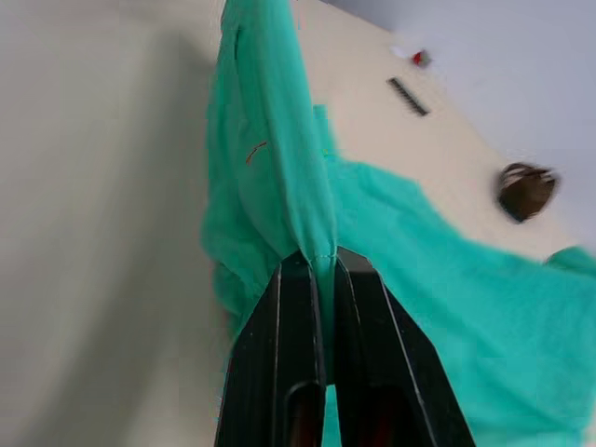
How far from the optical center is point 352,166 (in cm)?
35.8

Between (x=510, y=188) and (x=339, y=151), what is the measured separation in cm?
30.1

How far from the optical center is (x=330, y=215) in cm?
8.6

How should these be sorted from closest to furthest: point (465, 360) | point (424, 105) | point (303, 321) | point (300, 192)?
point (303, 321) < point (300, 192) < point (465, 360) < point (424, 105)

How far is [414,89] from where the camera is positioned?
697 mm

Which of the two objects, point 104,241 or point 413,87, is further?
point 413,87

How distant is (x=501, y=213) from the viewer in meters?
0.495

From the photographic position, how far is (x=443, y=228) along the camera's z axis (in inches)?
14.02

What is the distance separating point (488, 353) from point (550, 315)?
0.092m

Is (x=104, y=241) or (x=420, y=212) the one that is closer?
(x=104, y=241)

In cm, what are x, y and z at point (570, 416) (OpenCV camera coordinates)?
(20.6, 14.7, 26.7)

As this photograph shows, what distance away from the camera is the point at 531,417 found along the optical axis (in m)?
0.260

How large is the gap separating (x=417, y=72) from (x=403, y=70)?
0.077 m

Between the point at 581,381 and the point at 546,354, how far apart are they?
0.097 feet

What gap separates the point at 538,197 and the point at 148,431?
22.47 inches

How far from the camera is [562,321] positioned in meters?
0.321

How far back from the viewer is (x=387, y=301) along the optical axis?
2.76 inches

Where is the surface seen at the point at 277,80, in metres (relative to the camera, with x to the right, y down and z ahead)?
(-0.005, -0.040, 0.102)

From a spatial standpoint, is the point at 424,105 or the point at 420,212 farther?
the point at 424,105

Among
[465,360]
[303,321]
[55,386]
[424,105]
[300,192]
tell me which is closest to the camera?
[303,321]

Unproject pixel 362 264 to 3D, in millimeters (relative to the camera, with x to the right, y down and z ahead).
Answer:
(15, 9, 79)

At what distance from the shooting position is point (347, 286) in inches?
2.85

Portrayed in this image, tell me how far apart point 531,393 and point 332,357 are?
0.925ft
